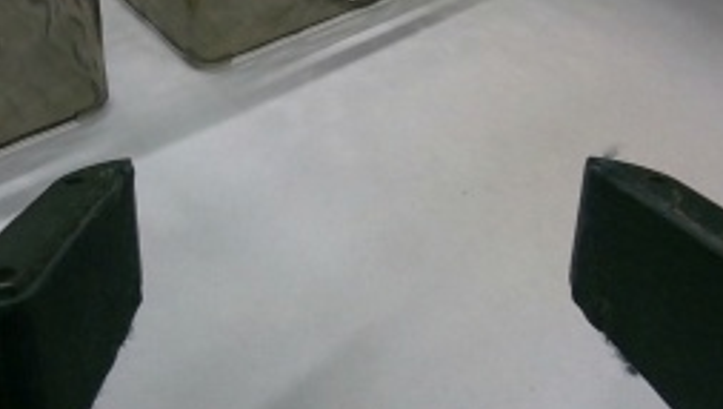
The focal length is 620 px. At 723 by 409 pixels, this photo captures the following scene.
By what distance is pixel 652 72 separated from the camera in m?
0.28

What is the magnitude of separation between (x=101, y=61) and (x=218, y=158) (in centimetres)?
4.8

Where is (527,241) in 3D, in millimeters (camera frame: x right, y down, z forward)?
(51, 11, 199)

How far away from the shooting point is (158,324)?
155 mm

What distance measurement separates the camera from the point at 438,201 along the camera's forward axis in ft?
0.66

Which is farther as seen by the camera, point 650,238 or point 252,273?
point 252,273

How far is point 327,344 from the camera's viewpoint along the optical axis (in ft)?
0.53

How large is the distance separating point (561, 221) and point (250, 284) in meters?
0.10

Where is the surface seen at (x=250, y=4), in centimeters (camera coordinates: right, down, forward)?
(-4.0, -7.1, 21.2)

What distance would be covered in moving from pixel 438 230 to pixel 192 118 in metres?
0.09

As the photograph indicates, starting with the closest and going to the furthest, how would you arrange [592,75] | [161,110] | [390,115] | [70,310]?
1. [70,310]
2. [161,110]
3. [390,115]
4. [592,75]

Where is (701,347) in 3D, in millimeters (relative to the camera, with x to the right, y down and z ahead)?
(40, 17, 79)

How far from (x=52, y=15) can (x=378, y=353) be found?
0.416ft

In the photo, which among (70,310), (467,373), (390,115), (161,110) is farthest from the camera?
(390,115)

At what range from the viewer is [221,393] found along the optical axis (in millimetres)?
148

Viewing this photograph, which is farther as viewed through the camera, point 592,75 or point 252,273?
point 592,75

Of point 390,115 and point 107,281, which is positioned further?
point 390,115

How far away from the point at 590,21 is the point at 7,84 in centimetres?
25.5

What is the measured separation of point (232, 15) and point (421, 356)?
0.13m

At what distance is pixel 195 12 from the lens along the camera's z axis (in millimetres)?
204

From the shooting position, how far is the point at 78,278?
72 mm

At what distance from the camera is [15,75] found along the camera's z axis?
0.16 m

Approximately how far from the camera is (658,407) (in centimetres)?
17.0
